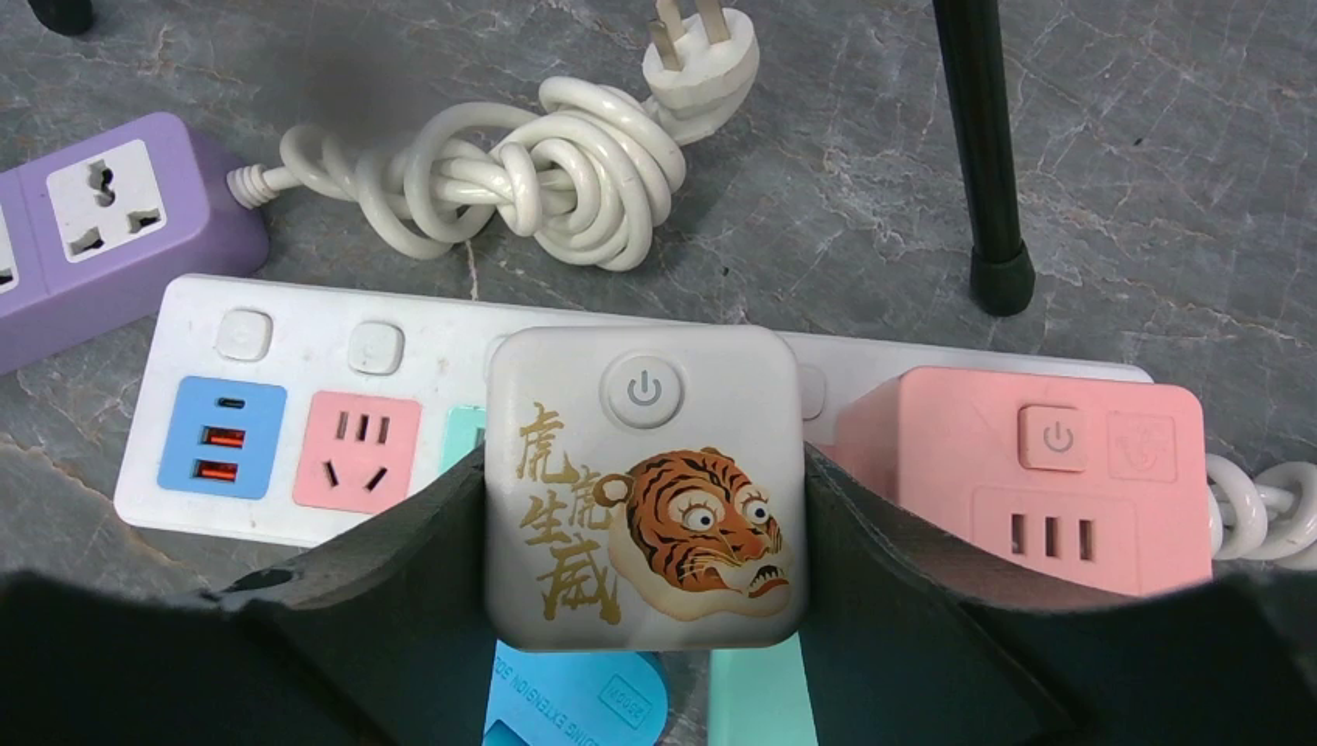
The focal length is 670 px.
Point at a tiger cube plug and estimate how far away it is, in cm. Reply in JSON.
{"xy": [646, 555], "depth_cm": 11.1}
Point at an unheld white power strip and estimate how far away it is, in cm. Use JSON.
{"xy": [308, 415], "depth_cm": 19.7}
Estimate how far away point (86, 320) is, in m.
0.225
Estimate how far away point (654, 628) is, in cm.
10.9
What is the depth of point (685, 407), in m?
0.116
